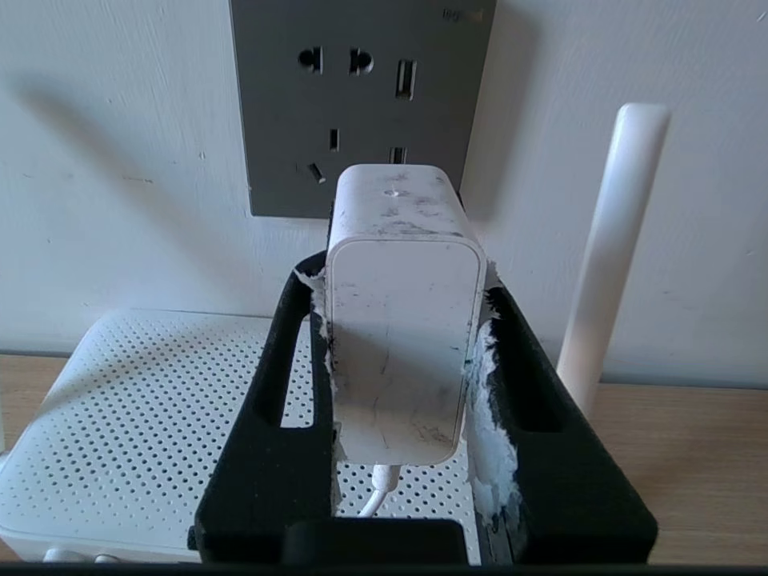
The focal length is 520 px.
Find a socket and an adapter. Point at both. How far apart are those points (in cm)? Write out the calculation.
Socket: pixel (358, 105), depth ≈ 20.0 cm
Adapter: pixel (403, 320), depth ≈ 10.0 cm
Gap in the image plane ≈ 7.8 cm
Depth gap = 20.0 - 10.0 = 10.0 cm
Distance = √(gap in the image plane² + depth gap²) = √(7.8² + 10.0²) = 12.7 cm
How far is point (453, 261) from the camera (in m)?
0.095
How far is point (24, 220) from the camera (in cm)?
25.0
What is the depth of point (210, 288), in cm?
27.6
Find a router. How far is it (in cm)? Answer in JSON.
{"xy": [155, 432], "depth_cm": 23.4}
